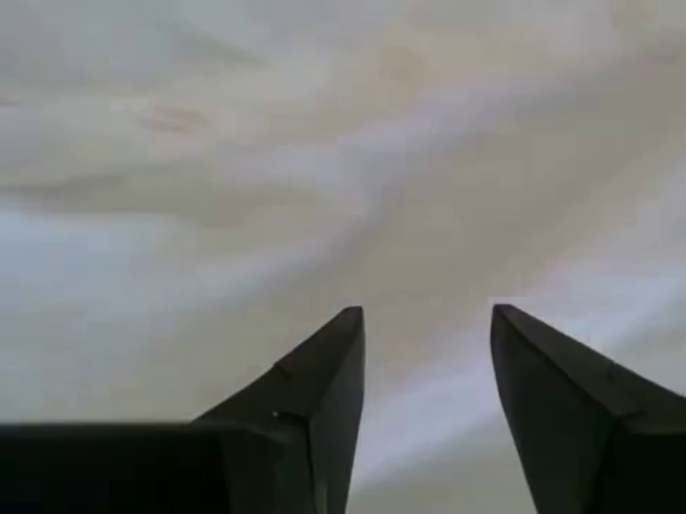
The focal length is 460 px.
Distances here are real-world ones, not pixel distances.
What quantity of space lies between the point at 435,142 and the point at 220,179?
0.09m

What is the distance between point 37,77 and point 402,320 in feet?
0.60

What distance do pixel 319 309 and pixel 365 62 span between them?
4.15 inches

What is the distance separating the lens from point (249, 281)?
0.615 feet

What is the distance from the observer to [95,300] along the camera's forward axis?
19.3 cm

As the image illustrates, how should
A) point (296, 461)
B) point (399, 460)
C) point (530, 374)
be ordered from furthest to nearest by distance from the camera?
point (399, 460) → point (530, 374) → point (296, 461)

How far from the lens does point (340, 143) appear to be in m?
0.19

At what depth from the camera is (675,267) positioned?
0.17 m

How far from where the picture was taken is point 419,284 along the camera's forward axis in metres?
0.18

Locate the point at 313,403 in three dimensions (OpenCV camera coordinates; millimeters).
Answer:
(-4, 20, 63)

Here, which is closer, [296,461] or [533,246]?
[296,461]

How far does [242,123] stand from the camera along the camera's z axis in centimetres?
19.8

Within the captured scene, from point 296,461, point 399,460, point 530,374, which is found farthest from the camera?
point 399,460

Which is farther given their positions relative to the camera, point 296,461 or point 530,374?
point 530,374

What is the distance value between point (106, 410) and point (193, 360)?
0.04m

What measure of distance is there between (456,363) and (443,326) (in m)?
0.01

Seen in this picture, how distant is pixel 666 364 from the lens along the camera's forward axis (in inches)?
6.48

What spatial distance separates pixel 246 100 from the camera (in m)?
0.20

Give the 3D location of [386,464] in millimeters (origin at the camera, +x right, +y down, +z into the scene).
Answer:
(16, 77, 170)

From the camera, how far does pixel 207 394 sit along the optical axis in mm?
182

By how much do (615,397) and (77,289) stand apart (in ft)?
0.64

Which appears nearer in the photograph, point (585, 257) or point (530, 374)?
point (530, 374)

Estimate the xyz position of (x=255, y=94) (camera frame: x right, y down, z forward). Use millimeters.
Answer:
(-37, -68, 199)
